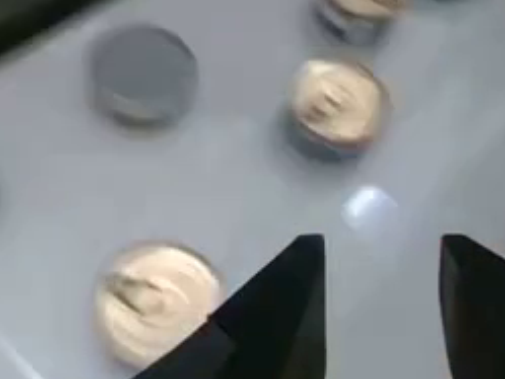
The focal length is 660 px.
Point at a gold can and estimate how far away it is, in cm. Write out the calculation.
Position in the image: (161, 290)
Edge pixels: (106, 333), (201, 258)
Size in pixels = √((201 - 106)² + (333 - 258)²) = 121 px
Physical size ≈ 7.8 cm
Distance from the camera = focal length × physical size / size in pixels = 660 × 7.8 / 121 = 42.5 cm
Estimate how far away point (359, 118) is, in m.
0.55
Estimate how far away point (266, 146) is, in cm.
56.5
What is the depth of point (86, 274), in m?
0.48
